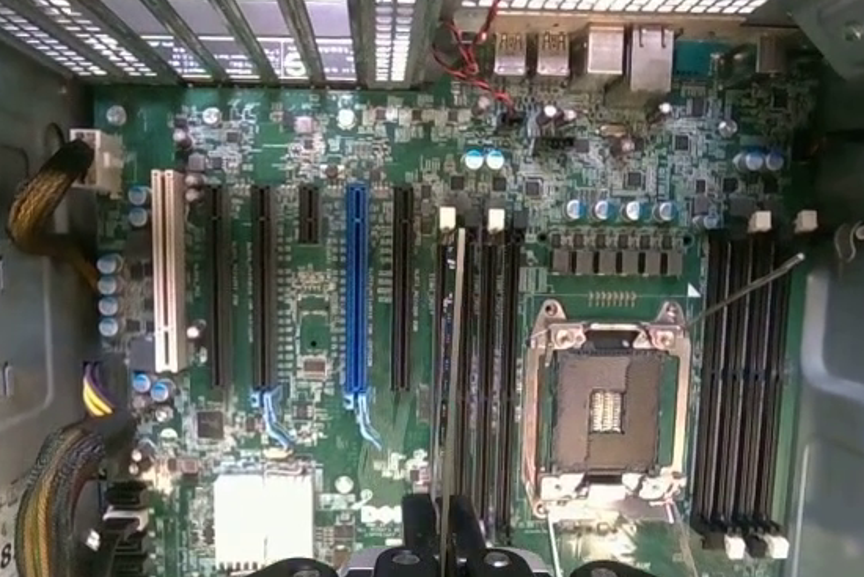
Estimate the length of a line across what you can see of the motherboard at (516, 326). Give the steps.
True size: about 31.8 cm
Edge pixels: (100, 321), (799, 330)
Size in the image = sqrt((799 - 100)^2 + (330 - 321)^2) = 699 px
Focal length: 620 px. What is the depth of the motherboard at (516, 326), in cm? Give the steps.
Distance from the camera = focal length * true size / size in the image = 620 * 31.8 / 699 = 28.2 cm
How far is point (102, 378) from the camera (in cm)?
25.2
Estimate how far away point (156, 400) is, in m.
0.27
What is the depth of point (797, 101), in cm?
27.6
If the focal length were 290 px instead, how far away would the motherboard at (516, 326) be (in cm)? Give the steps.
Distance from the camera = focal length * true size / size in the image = 290 * 31.8 / 699 = 13.2 cm
